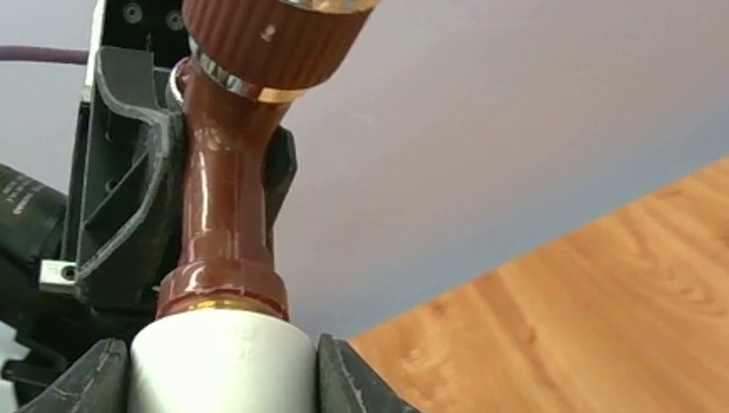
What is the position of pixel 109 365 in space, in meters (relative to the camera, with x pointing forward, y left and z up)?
(0.114, 0.043, -0.027)

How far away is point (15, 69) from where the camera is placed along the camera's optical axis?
60.9 cm

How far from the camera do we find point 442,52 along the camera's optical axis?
680 mm

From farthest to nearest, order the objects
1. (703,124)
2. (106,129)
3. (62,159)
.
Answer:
(703,124), (62,159), (106,129)

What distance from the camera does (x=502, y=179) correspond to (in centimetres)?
73.6

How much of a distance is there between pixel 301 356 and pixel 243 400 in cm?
1.5

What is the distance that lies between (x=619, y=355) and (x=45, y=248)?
0.42 m

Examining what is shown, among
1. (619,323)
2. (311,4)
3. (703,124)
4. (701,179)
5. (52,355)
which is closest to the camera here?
(311,4)

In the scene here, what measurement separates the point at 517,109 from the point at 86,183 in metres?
0.54

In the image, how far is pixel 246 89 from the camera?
15.1 centimetres

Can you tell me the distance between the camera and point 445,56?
0.68 metres

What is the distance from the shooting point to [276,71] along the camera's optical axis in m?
0.15

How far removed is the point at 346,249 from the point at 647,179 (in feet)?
0.97

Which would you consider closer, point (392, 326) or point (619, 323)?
point (619, 323)

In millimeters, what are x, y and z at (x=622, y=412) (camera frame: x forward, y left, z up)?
(512, -170, -139)

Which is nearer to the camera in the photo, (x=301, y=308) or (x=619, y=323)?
(x=619, y=323)

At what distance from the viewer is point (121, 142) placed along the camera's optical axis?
0.766ft

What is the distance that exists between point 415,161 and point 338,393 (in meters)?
0.61

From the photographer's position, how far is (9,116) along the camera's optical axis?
0.62 metres

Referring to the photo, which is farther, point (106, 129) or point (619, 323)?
point (619, 323)

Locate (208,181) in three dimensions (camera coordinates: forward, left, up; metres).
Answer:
(0.149, 0.033, 0.005)

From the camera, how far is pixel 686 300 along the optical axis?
578 millimetres

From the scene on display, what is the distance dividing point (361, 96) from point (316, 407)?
574 mm
